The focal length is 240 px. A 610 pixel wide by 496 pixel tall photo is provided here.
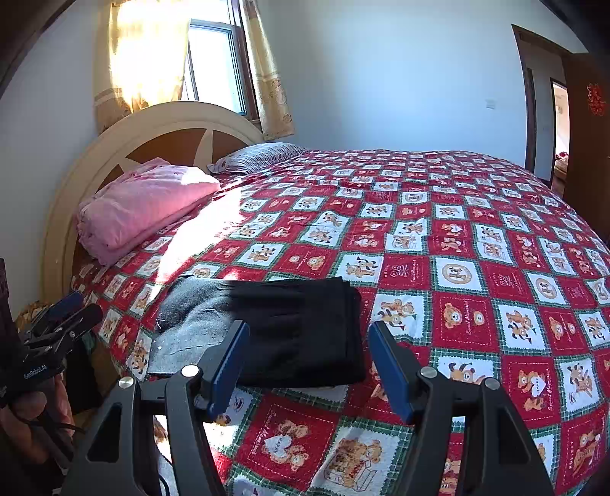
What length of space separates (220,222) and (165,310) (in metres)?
0.399

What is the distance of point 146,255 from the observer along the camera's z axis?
55.6 centimetres

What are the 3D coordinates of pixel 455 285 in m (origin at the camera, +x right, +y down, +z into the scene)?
(0.225, 0.034, 0.306)

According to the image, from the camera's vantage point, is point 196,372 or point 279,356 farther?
point 279,356

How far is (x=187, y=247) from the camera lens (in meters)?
0.549

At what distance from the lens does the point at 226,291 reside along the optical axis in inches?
12.74

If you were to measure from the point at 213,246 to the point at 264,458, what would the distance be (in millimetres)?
463

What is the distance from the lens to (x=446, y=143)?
1751 millimetres

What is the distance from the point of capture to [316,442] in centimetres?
18.2

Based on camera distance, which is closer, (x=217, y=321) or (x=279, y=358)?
(x=279, y=358)

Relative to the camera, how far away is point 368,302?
0.321m

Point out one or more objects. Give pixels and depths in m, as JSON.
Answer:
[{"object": "pants", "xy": [300, 336], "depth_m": 0.266}]

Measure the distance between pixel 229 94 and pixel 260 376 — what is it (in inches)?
83.20

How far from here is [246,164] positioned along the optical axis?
1.194 metres

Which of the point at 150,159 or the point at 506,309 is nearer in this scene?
the point at 506,309

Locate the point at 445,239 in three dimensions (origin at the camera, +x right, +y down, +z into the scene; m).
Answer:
(0.278, -0.047, 0.413)

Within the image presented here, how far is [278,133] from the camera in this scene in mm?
1735

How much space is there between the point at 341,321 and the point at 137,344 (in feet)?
1.174
